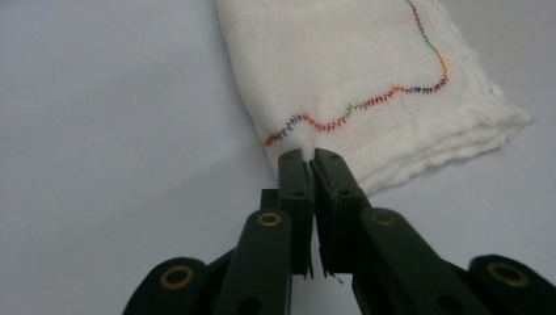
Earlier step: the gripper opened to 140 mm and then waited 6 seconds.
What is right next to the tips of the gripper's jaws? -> a white cloth
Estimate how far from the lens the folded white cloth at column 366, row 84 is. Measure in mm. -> 134
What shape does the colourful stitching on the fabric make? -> It makes a wavy line that bends sharply and curves upward on the right.
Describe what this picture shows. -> A black gripper with two jaws points at a folded white cloth with multicoloured zigzag stitching, lying on a plain pale surface.
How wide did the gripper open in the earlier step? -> 140 mm
